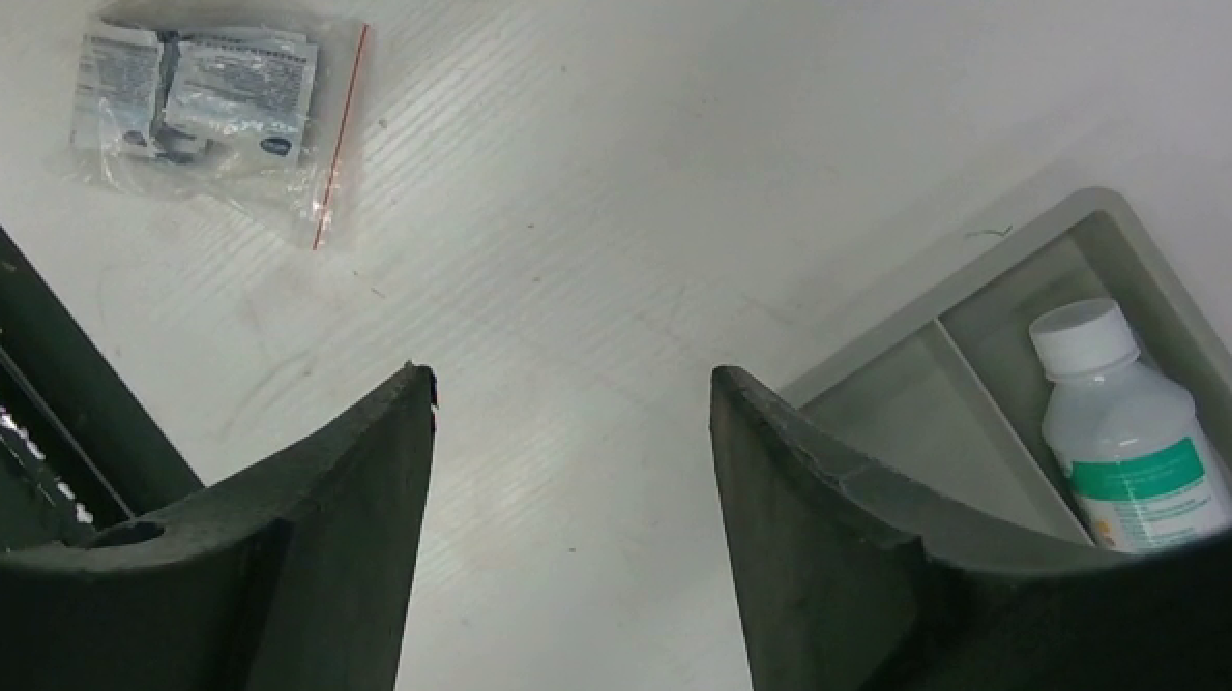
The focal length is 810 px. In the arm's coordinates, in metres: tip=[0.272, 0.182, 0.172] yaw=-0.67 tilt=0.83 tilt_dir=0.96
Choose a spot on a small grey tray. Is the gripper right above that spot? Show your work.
Small grey tray: at (939, 392)
Going straight down, the gripper lands at: (602, 310)
Offset right in the image: about 0.127 m
Offset up in the image: about -0.030 m
Image right, in the arm's axes = (cos(yaw), sin(yaw)) = (cos(-0.67), sin(-0.67)) = (0.784, -0.621)
Image up, in the arm's axes = (-sin(yaw), cos(yaw)) = (0.621, 0.784)
Move = offset right * image right + offset up * image up = 0.127 * (0.784, -0.621) + (-0.030) * (0.621, 0.784) = (0.081, -0.102) m
Target = tip + move = (0.272, 0.182) + (0.081, -0.102) = (0.353, 0.080) m
Length of the move = sqrt(0.081^2 + (-0.102)^2) = 0.130 m
Lined up (within 0.02 m)? 0.130 >= 0.02, so no
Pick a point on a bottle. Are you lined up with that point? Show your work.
Bottle: at (1135, 454)
Going straight down, the gripper lands at: (602, 310)
Offset right in the image: about 0.174 m
Offset up in the image: about -0.041 m
Image right, in the arm's axes = (cos(yaw), sin(yaw)) = (cos(-0.67), sin(-0.67)) = (0.784, -0.621)
Image up, in the arm's axes = (-sin(yaw), cos(yaw)) = (0.621, 0.784)
Move = offset right * image right + offset up * image up = 0.174 * (0.784, -0.621) + (-0.041) * (0.621, 0.784) = (0.111, -0.140) m
Target = tip + move = (0.272, 0.182) + (0.111, -0.140) = (0.383, 0.042) m
Length of the move = sqrt(0.111^2 + (-0.140)^2) = 0.179 m
Lined up (within 0.02 m)? 0.179 >= 0.02, so no
